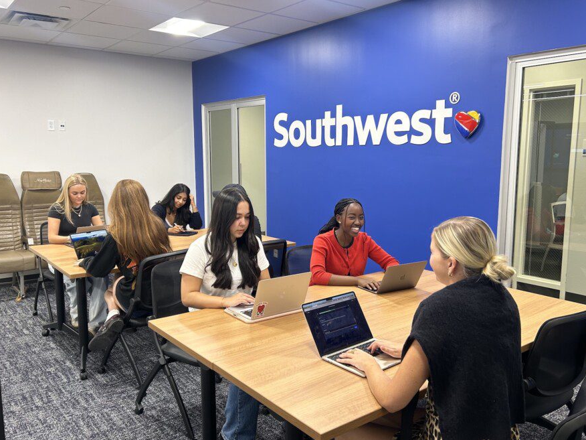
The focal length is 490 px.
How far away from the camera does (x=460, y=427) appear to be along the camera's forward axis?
1449 millimetres

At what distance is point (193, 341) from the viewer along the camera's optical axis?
2.01m

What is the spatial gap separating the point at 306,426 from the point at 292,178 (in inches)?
171

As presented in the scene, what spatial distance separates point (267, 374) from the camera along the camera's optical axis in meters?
1.71

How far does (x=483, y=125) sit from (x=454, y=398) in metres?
2.81

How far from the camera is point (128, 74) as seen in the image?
257 inches

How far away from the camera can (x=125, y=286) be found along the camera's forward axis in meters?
3.22

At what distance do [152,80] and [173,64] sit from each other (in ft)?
1.35

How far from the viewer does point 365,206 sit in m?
4.76

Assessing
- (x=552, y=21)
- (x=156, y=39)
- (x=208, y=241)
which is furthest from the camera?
(x=156, y=39)

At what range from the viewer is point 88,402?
2979mm

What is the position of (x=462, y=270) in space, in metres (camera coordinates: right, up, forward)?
(0.55, -0.16, 1.59)

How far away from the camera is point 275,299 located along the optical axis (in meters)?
2.22

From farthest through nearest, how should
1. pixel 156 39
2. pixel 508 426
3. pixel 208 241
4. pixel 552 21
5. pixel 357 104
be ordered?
pixel 156 39
pixel 357 104
pixel 552 21
pixel 208 241
pixel 508 426

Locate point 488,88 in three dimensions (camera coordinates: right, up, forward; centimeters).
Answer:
(147, 99, 371)

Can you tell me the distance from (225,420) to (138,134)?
503 centimetres

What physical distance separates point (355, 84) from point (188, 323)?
326 cm

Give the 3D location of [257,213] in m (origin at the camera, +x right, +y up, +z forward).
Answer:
(-0.46, 0.08, 6.38)

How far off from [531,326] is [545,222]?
5.07ft

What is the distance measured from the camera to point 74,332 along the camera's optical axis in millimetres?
3824

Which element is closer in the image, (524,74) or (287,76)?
(524,74)

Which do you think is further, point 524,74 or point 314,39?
point 314,39
